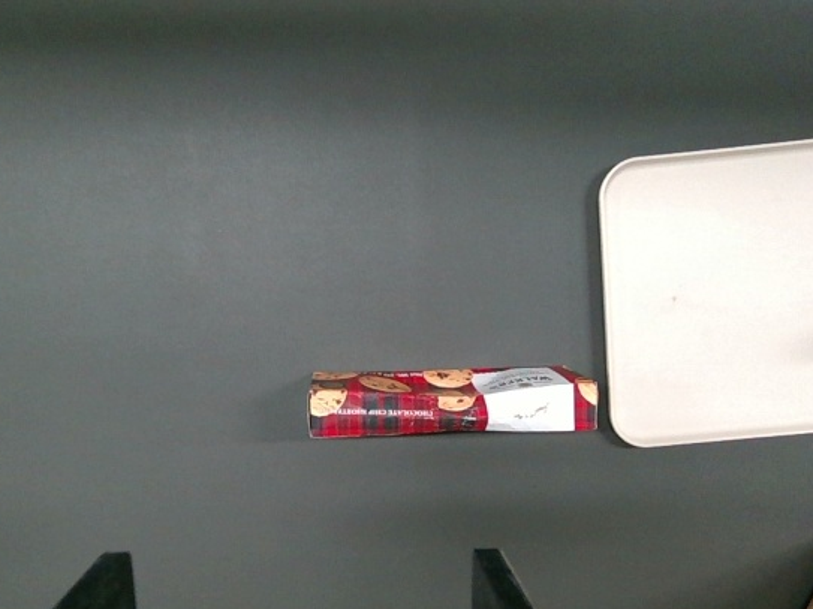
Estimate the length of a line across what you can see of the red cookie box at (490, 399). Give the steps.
Actual size ≈ 23.3 cm
Endpoints: (309, 405), (597, 397)
Size in the image = √((597 - 309)² + (405 - 397)²) = 288 px
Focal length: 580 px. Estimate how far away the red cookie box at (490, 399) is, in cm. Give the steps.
Distance from the camera = focal length · actual size / size in the image = 580 · 23.3 / 288 = 46.9 cm
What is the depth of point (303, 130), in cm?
53.0
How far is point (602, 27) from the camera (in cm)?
51.4
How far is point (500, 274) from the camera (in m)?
0.54
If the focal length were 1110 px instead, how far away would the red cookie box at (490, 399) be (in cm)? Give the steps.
Distance from the camera = focal length · actual size / size in the image = 1110 · 23.3 / 288 = 89.8 cm
